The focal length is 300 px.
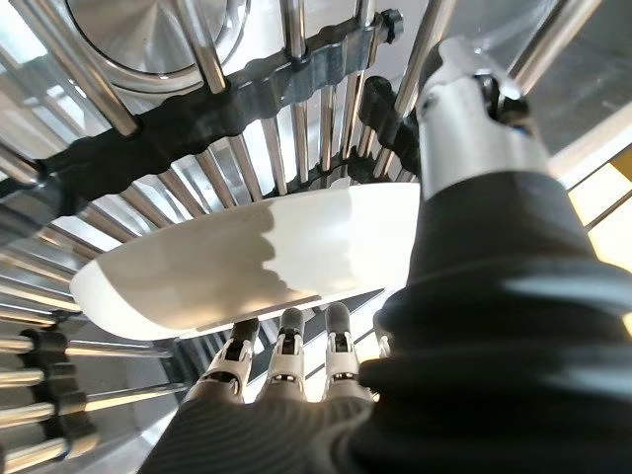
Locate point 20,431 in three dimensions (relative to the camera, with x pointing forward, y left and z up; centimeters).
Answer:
(11.0, 10.7, -7.1)

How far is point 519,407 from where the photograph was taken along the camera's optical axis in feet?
0.138

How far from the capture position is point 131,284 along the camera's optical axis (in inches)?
3.94

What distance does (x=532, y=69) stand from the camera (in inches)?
3.22

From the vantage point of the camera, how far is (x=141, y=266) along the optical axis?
0.317 feet

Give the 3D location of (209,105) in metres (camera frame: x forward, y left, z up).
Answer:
(0.098, 0.033, 0.044)

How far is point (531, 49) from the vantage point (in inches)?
3.13

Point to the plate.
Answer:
(248, 257)

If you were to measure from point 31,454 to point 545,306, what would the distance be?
164 mm

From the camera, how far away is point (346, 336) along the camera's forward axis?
0.119 meters

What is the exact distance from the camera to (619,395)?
39 millimetres

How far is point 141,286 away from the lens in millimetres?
101

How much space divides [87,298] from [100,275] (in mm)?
14
